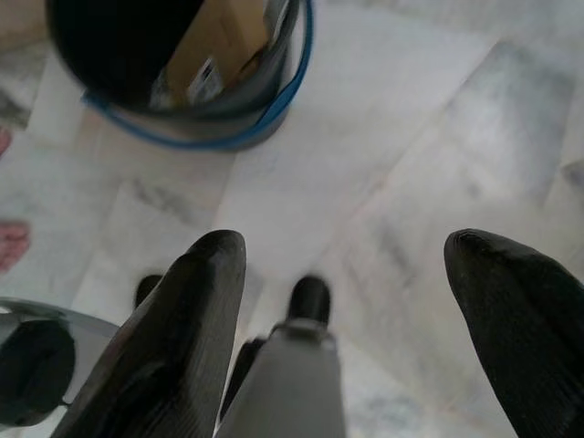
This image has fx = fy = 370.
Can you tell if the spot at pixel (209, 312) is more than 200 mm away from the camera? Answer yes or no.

no

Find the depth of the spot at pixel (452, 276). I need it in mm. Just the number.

100

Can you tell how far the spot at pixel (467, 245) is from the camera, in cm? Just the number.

8.9

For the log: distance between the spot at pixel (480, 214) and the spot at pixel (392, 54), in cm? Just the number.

32.1

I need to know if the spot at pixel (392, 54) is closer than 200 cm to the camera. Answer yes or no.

yes

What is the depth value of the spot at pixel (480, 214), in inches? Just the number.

24.9

